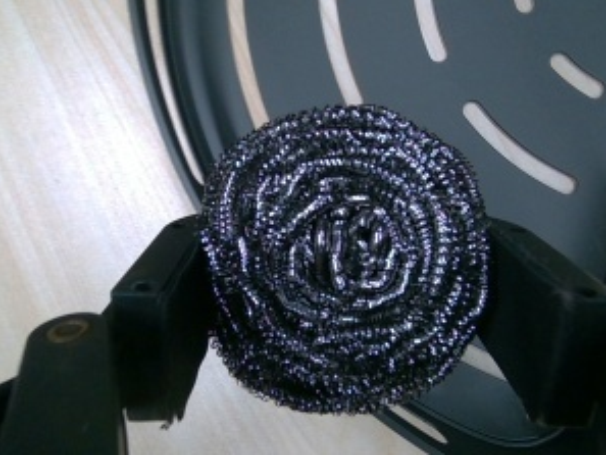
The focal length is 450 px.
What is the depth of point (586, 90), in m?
0.184
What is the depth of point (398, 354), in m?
0.081
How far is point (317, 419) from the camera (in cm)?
19.1
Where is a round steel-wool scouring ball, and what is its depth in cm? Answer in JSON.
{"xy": [343, 219], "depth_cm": 7.9}
